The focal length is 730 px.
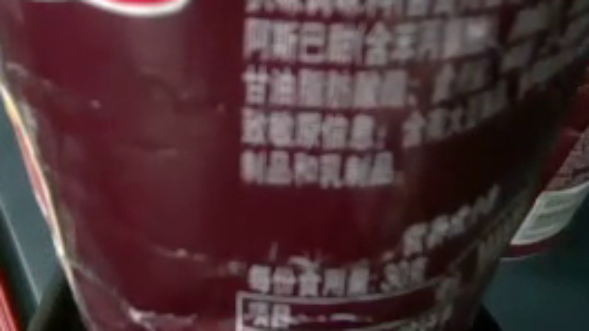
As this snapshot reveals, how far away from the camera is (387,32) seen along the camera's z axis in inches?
1.67

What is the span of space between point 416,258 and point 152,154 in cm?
2.1

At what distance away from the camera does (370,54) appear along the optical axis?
0.043m

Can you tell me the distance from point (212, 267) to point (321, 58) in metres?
0.018

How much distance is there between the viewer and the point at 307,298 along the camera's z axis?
0.176 ft

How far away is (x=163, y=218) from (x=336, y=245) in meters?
0.012

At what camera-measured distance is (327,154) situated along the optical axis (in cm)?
4.7

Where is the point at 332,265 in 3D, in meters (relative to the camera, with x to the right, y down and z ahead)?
(0.002, 0.007, 0.052)

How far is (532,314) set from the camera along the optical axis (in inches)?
11.09

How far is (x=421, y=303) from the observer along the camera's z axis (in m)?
0.058

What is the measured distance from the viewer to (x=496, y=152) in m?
0.052

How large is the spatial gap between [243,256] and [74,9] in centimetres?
2.1

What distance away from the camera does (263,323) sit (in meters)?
0.055

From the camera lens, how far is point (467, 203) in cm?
5.3

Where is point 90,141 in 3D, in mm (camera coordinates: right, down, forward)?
(-14, -2, 47)

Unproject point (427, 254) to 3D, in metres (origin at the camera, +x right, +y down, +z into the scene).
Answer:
(0.009, 0.006, 0.054)
